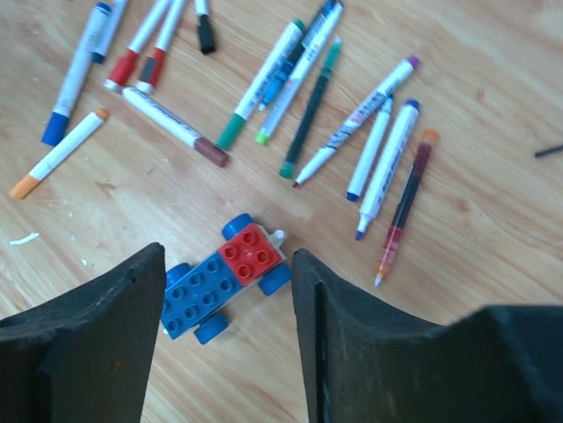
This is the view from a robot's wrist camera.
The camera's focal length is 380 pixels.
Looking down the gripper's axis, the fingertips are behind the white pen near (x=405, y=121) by 14.5 centimeters.
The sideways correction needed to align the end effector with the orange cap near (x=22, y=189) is 20.6 centimeters to the left.
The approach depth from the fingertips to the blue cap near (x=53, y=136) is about 19.6 centimeters.
